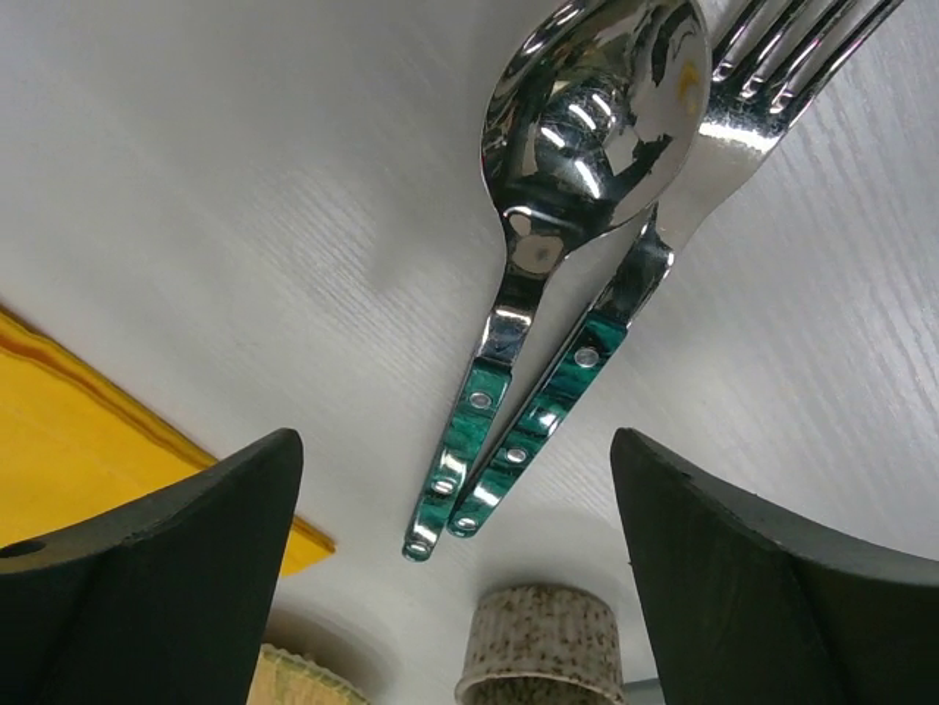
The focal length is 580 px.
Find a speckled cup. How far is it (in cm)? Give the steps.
Location: (543, 646)
Endpoints: (468, 644), (618, 644)
Size in pixels = 618 - 468 = 150 px
True size ≈ 6.3 cm
Distance from the camera = focal length · true size / size in pixels = 580 · 6.3 / 150 = 24.4 cm
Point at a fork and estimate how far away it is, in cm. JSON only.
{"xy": [754, 109], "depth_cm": 11.7}
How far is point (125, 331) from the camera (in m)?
0.18
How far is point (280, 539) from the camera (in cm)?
13.2
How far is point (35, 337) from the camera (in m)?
0.19
